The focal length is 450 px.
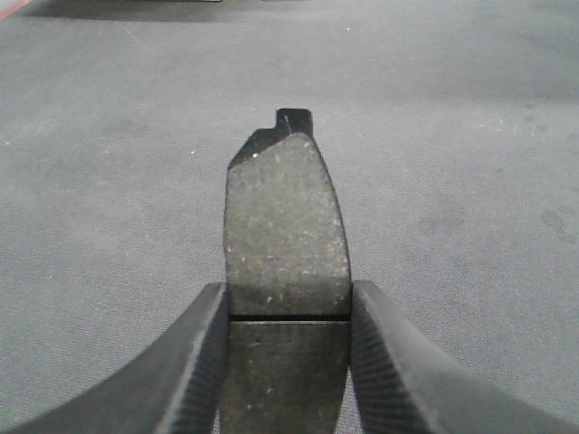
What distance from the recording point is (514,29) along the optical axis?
76.7 cm

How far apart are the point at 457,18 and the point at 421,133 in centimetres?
37.3

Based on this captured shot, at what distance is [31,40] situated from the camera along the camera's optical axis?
3.011 ft

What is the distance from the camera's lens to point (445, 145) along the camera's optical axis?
550mm

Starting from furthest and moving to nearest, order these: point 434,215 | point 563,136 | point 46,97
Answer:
point 46,97, point 563,136, point 434,215

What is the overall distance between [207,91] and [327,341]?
635 millimetres

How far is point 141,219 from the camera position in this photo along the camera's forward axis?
50.0 cm

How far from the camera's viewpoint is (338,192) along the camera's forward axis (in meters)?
0.506

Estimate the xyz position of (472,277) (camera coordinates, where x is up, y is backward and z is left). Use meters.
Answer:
(-0.067, -0.406, -0.165)

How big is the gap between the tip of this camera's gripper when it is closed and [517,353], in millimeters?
304

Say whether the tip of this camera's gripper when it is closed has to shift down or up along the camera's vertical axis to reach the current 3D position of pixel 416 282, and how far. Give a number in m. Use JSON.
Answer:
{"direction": "down", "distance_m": 0.042}

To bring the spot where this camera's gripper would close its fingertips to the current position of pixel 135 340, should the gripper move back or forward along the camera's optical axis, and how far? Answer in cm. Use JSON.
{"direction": "forward", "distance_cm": 27.0}

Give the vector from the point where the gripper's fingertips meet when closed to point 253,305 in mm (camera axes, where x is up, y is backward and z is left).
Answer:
(4, 4, 9)

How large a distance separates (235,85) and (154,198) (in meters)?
0.268

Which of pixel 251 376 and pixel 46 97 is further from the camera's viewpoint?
pixel 46 97

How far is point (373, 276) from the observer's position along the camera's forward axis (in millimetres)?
416

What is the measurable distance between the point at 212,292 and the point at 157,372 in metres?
0.034

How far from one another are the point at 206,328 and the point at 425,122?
1.809ft

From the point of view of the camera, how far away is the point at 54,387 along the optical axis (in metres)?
0.366

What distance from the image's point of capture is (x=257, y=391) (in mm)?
119

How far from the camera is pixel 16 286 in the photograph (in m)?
0.446

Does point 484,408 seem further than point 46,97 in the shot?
No

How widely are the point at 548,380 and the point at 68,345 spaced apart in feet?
1.276

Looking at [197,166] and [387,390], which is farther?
[197,166]

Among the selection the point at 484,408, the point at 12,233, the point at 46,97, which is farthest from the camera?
the point at 46,97

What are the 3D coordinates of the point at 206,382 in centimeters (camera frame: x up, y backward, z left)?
(-3.6, -9.0, 1.7)

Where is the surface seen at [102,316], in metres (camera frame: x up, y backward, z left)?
(-0.103, -0.412, 0.171)
